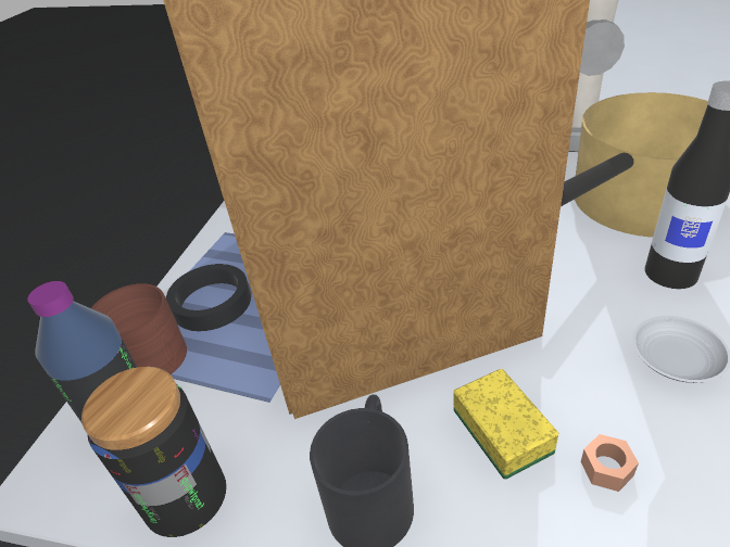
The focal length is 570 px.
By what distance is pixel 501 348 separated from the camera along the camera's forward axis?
607 mm

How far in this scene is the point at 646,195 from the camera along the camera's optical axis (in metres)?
0.696

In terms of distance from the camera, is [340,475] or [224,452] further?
[224,452]

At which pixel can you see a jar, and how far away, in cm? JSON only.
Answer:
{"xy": [155, 449], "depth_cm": 41.2}

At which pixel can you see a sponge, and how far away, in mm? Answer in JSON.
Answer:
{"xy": [504, 423], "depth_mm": 501}

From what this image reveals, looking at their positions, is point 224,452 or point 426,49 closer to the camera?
point 426,49

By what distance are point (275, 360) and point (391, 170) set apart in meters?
0.209

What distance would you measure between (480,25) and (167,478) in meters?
0.399

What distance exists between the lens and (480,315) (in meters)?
0.563

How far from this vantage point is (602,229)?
29.69 inches

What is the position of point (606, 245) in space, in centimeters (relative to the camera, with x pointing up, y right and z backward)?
(3.6, 31.5, -72.7)

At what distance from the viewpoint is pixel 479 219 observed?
0.489 meters

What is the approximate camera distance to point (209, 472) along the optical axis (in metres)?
0.473

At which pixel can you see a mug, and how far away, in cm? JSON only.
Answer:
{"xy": [364, 465], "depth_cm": 50.3}

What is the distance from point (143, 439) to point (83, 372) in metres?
0.128

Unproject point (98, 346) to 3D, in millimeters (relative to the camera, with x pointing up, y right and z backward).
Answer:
(-63, -228, -495)

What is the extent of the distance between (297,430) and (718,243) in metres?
0.572

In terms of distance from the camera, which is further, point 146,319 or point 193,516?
point 146,319

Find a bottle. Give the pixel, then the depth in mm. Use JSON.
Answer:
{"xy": [696, 193], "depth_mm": 575}

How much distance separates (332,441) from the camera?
18.25 inches

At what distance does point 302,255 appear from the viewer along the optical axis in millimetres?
453
